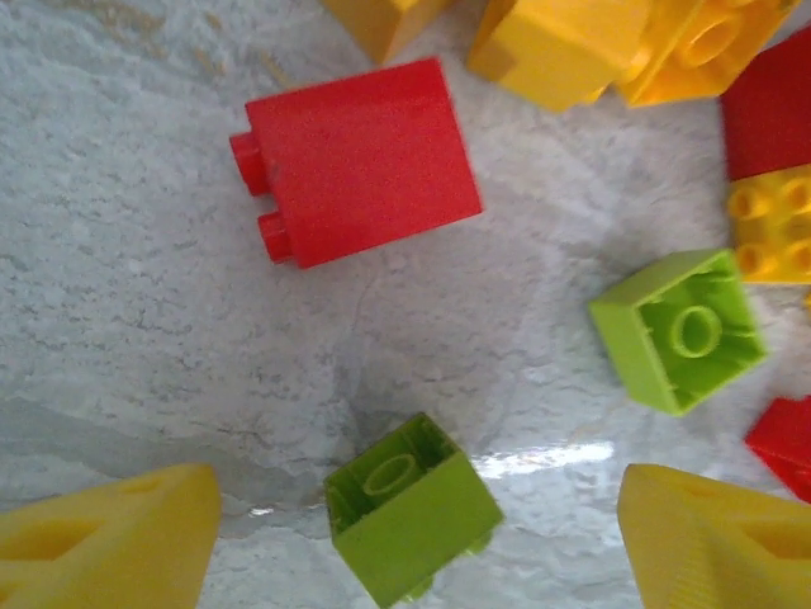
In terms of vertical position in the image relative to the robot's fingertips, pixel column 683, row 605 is further down.
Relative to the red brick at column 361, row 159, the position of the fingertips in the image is lower.
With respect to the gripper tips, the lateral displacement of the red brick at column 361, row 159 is 1.1 centimeters to the left.
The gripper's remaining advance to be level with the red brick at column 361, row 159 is 2.7 centimeters.
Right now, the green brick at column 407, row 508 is 0.8 centimeters from the gripper tips.
